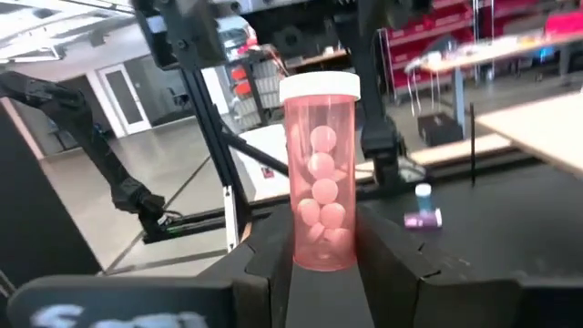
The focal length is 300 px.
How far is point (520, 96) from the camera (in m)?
3.363
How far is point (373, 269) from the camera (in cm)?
8.2
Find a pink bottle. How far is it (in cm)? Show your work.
Position in the image: (319, 94)
Edges: (319, 72), (319, 270)
Size in the image = 270 - 72 = 198 px
Physical size ≈ 6.5 cm
Distance = focal length × physical size / size in the image = 300 × 6.5 / 198 = 9.8 cm
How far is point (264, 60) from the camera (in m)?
2.576
